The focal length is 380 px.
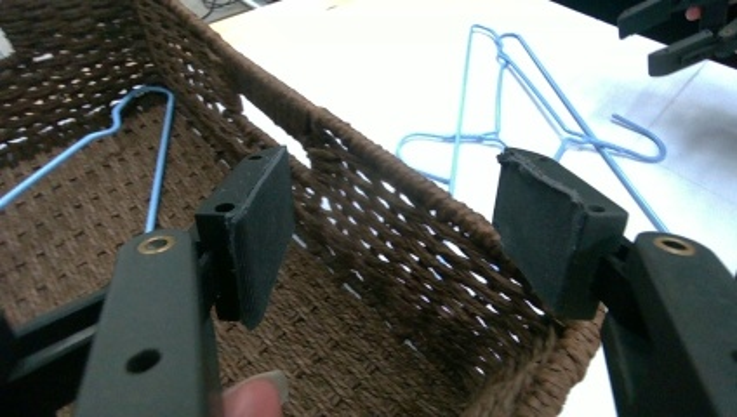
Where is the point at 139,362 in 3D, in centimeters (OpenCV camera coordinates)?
(-3.2, 2.1, 5.2)

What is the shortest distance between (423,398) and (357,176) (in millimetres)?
127

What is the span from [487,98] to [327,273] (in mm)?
262

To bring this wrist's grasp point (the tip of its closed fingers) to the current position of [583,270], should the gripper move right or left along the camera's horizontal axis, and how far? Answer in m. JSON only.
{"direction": "right", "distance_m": 0.042}

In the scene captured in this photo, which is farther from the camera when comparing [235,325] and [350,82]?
[350,82]

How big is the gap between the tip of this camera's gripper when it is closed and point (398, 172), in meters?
0.056

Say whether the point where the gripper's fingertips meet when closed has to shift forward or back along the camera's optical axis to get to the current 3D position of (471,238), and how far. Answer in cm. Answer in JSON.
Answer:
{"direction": "forward", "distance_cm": 3.8}

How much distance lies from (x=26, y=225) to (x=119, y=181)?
6.2 cm

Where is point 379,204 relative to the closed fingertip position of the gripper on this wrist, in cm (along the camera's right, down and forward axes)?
(0.1, 0.2, 7.5)

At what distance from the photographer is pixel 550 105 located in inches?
15.53

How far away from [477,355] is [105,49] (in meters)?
0.356

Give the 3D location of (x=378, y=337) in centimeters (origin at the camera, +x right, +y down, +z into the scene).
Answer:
(0.6, 7.8, 22.6)

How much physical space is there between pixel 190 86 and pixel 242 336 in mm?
192

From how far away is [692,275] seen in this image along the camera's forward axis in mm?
64

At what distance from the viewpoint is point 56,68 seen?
29.0 centimetres

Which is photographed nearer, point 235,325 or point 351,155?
point 351,155

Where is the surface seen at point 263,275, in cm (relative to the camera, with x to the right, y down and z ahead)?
(-2.5, 1.6, 9.0)

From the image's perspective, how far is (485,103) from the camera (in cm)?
38.8

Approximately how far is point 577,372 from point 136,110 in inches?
14.96

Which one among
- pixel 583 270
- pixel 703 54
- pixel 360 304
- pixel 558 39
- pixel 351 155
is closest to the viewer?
pixel 583 270

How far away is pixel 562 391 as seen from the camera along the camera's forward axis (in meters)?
0.104

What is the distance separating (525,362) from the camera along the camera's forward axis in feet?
0.464

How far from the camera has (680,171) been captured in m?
0.343

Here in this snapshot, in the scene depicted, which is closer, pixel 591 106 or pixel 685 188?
pixel 685 188

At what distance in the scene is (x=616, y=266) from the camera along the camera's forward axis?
7.6cm

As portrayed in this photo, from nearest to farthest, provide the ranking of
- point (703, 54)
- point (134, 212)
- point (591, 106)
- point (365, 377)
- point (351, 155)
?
point (351, 155)
point (365, 377)
point (134, 212)
point (703, 54)
point (591, 106)

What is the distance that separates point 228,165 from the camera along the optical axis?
1.011 ft
